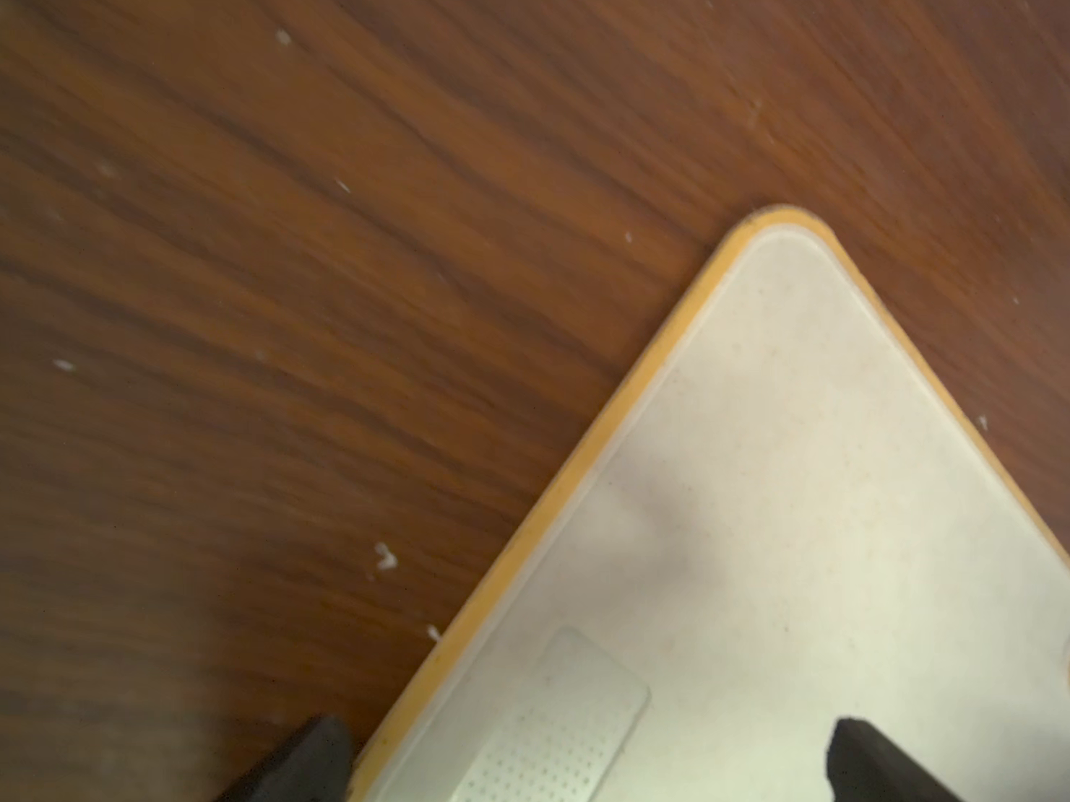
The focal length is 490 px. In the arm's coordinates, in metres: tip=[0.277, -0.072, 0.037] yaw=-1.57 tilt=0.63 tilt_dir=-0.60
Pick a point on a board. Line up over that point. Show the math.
Board: at (795, 470)
Where the gripper would land: (556, 679)
Error right in the image ≈ 0.070 m
Error up in the image ≈ 0.044 m
Image right, in the arm's axes = (cos(yaw), sin(yaw)) = (cos(-1.57), sin(-1.57)) = (0.001, -1.000)
Image up, in the arm's axes = (-sin(yaw), cos(yaw)) = (1.000, 0.001)
Move = error right · image right + error up · image up = 0.070 · (0.001, -1.000) + 0.044 · (1.000, 0.001) = (0.044, -0.070) m
Goal = tip + move = (0.277, -0.072) + (0.044, -0.070) = (0.321, -0.142) m
Distance to move = √(0.044² + (-0.070)²) = 0.083 m
Lined up before moving (within 0.02 m)? 0.083 ≥ 0.02, so no
